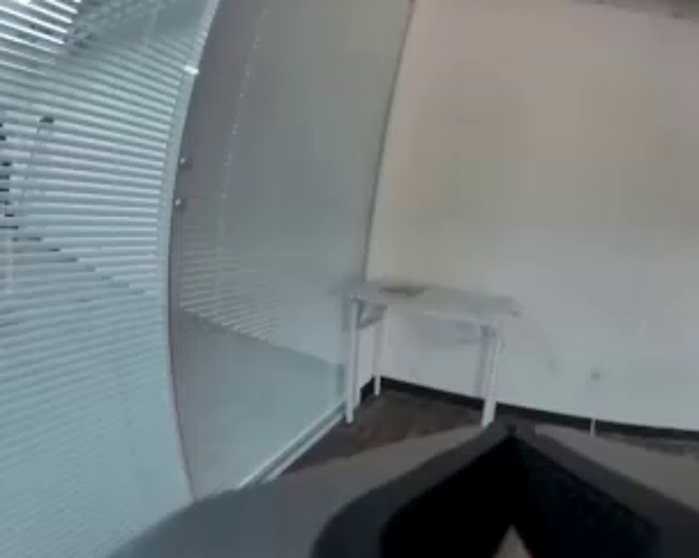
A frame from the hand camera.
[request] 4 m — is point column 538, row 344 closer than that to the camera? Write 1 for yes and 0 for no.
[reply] 1
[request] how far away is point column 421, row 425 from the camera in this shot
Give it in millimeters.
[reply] About 1622 mm
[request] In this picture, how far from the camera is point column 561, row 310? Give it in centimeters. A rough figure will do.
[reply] About 144 cm
